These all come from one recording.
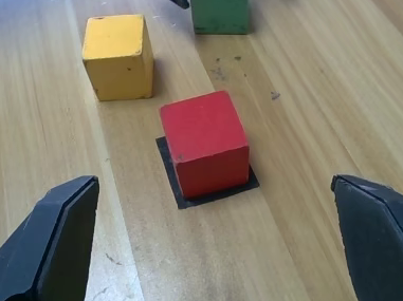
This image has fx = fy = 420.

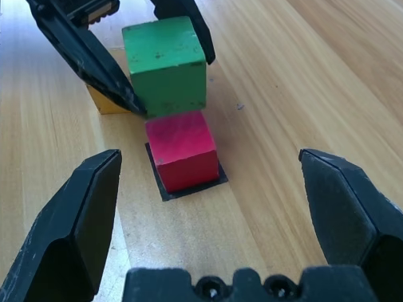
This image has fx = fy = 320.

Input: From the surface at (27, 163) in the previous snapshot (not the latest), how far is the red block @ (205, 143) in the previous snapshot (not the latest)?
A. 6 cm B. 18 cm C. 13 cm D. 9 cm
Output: C
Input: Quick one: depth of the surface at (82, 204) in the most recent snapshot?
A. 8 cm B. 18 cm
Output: A
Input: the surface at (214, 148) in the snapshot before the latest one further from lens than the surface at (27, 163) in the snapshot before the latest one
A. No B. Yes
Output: A
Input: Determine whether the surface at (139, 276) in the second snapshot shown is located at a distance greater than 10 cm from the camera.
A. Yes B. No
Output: B
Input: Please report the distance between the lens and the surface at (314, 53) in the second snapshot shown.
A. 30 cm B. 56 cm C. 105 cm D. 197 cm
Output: A
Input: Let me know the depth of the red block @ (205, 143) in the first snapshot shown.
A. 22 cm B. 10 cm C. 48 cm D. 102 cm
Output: A
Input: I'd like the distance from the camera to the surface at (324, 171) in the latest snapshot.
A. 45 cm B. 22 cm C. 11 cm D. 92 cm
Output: C
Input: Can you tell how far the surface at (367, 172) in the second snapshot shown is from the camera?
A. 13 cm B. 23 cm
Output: B
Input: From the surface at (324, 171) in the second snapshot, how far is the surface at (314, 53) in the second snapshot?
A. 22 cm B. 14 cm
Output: A
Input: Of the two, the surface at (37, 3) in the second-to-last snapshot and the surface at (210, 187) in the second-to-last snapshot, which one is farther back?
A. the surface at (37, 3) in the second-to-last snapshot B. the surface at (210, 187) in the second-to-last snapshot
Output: A
